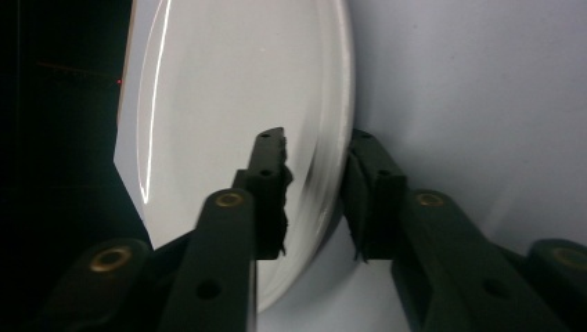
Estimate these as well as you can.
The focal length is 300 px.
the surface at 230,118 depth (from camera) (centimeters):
16.1
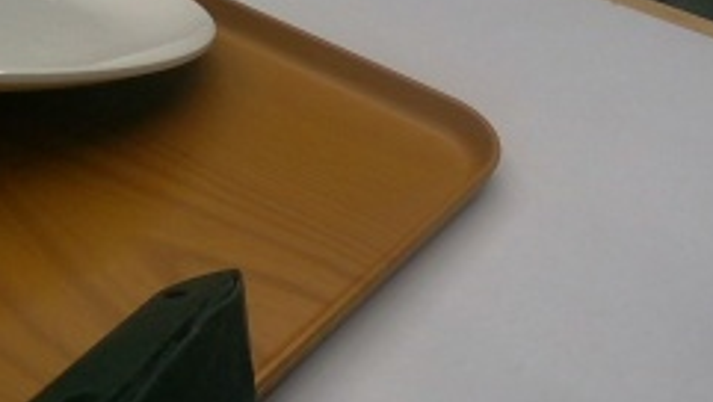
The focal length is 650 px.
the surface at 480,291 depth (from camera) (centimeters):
19.9
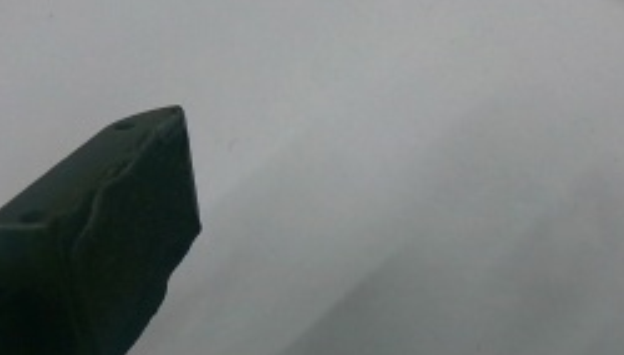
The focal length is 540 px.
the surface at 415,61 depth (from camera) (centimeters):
15.1
